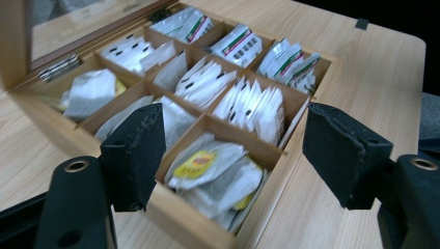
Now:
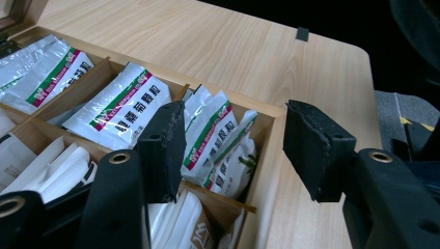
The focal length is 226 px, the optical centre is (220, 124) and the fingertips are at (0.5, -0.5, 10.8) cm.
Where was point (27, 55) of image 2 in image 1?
[179, 17]
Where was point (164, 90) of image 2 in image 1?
[259, 42]
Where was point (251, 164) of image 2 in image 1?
[311, 91]
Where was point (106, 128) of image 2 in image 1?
[228, 55]
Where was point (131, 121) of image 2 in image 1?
[241, 55]
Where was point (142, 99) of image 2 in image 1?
[247, 44]
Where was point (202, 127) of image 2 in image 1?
[285, 61]
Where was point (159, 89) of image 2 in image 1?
[256, 40]
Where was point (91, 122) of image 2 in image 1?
[222, 51]
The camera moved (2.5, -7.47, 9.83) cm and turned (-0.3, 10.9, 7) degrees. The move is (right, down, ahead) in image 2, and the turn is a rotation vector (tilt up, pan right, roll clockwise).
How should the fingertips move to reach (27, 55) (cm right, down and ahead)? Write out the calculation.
In image 1: (179, 17)
Lens distortion: small
With the camera's turn undone = (179, 17) rotated by (0.3, -10.9, -7) degrees = (118, 18)
Parallax in x = 118 - 27 = 91 px
Pixels from centre = 118 - 220 = -102 px
Depth = (focal length * move right - pixels from centre * move ahead) / parallax = (226 * 2.5 - (-102) * 9.83) / 91 = (565 - (-1002.66)) / 91 = 1567.66 / 91 = 17.2 cm
Right of the camera = (x - centre x) * depth / focal length = (27 - 220) * 17.2 / 226 = -14.7 cm
Down from the camera = (y - centre y) * depth / focal length = (55 - 124) * 17.2 / 226 = -5.3 cm
Offset = (right, down, depth) - fingertips = (-14.7, -5.3, 17.2) - (0.5, -0.5, 10.8) = (-15.2, -4.8, 6.4) cm
Between the fingers? no
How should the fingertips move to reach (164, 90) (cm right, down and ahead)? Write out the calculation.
In image 1: (259, 42)
Lens distortion: small
With the camera's turn undone = (259, 42) rotated by (0.3, -10.9, -7) degrees = (206, 40)
Parallax in y = 40 - 90 = -50 px
Pixels from centre = 40 - 124 = -84 px
Depth = (focal length * move down - pixels from centre * move ahead) / parallax = (226 * (-7.47) - (-84) * 9.83) / (-50) = (-1688.22 - (-825.72)) / (-50) = -862.5 / (-50) = 17.2 cm
Right of the camera = (x - centre x) * depth / focal length = (164 - 220) * 17.2 / 226 = -4.3 cm
Down from the camera = (y - centre y) * depth / focal length = (90 - 124) * 17.2 / 226 = -2.6 cm
Offset = (right, down, depth) - fingertips = (-4.3, -2.6, 17.2) - (0.5, -0.5, 10.8) = (-4.8, -2.1, 6.4) cm
Between the fingers? no
